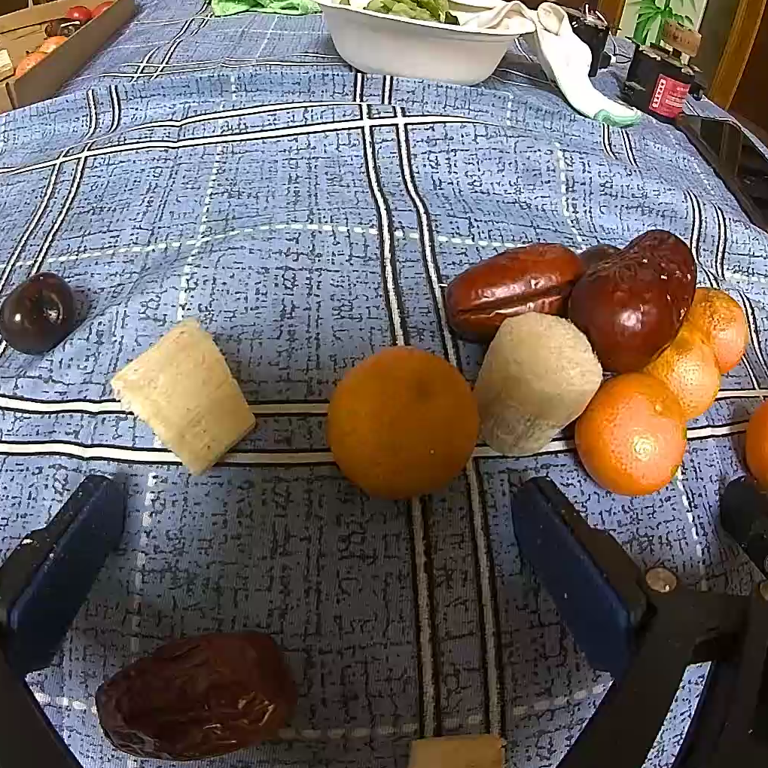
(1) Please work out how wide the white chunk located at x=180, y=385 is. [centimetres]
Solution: Around 3.0 centimetres, I'd say.
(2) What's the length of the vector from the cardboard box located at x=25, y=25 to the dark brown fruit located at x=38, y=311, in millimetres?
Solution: Roughly 542 millimetres.
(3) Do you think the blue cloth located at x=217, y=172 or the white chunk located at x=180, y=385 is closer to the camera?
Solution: The white chunk sits closer.
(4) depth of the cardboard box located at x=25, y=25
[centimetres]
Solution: I'd estimate 38.6 centimetres.
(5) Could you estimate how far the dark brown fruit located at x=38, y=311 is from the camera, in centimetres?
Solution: It's 12.6 centimetres away.
